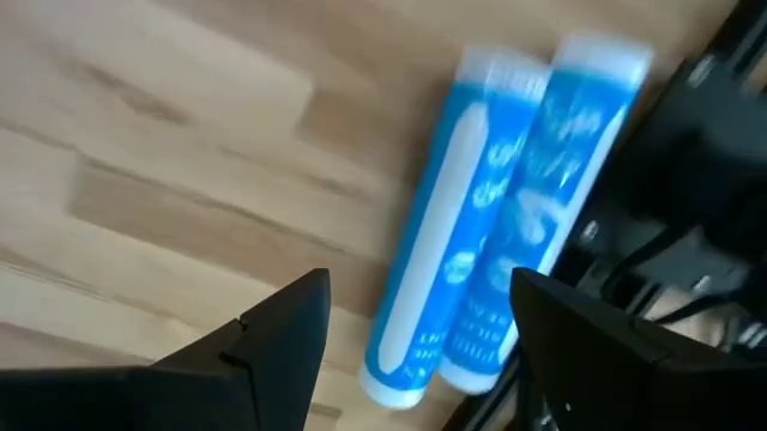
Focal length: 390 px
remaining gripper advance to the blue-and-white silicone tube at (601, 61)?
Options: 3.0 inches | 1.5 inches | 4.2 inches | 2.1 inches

4.2 inches

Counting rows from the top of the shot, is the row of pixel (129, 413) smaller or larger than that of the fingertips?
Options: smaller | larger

larger

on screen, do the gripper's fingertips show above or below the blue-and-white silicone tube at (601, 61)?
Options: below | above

below

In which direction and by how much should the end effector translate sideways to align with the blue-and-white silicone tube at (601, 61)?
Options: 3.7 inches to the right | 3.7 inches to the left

3.7 inches to the right

